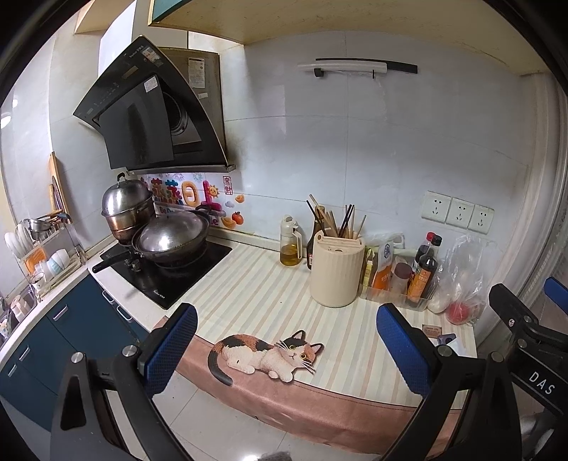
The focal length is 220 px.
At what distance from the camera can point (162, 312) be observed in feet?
1.980

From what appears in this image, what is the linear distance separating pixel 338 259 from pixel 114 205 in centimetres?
95.1

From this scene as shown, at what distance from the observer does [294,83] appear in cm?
52.8

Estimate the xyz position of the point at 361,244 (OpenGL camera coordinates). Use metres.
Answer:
(0.204, -0.010, -0.561)

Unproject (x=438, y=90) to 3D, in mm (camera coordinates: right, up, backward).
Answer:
(411, 404, -366)

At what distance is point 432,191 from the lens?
524 mm

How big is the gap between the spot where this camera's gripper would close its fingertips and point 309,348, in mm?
454

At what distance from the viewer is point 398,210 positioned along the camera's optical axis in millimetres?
605

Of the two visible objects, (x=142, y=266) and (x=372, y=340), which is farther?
(x=142, y=266)

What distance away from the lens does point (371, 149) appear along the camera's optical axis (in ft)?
1.801

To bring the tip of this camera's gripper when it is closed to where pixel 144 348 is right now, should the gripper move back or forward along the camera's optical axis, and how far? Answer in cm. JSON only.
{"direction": "back", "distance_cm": 6.2}

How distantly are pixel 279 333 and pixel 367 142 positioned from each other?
0.589 metres

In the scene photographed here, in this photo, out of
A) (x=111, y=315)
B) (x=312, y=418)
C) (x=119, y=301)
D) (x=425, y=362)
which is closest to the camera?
(x=425, y=362)

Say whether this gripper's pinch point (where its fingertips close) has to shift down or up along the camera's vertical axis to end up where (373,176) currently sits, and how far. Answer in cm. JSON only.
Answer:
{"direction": "up", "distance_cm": 22.4}

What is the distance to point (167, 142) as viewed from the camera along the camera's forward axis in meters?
0.557

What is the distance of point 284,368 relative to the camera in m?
0.461

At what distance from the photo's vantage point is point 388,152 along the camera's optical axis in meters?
0.533

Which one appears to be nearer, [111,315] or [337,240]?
[337,240]

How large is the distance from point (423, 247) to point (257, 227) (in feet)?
2.049

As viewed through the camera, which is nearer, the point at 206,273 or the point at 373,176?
the point at 373,176

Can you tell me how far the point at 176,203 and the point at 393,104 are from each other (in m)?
1.064

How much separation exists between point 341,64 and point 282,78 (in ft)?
0.645

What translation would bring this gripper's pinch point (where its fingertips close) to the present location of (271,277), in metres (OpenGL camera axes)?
(-0.047, -0.093, -0.620)

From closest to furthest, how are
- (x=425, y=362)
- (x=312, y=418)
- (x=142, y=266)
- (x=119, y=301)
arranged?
(x=425, y=362), (x=312, y=418), (x=119, y=301), (x=142, y=266)

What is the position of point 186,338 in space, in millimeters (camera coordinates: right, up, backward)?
(-50, -50, -94)

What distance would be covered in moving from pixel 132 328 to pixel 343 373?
1.376m

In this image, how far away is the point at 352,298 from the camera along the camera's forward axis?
0.625 m
